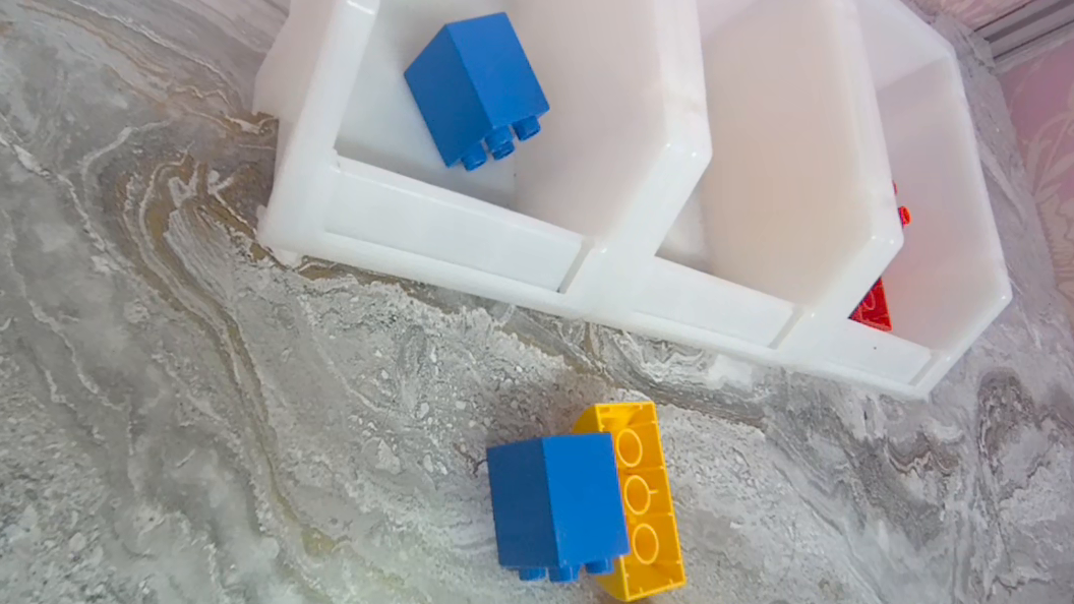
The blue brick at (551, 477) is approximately 43 millimeters in width.
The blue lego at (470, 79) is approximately 43 millimeters in width.
